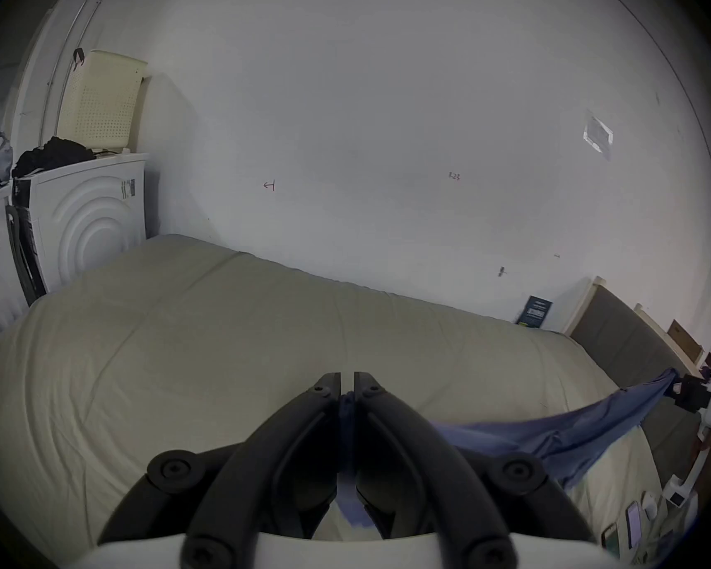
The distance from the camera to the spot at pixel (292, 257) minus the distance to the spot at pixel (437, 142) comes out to 23.1 cm.
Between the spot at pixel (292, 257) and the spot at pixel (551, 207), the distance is 108.2 cm.
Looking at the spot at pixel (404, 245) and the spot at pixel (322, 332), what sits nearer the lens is the spot at pixel (322, 332).
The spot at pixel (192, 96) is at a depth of 61.4 cm.
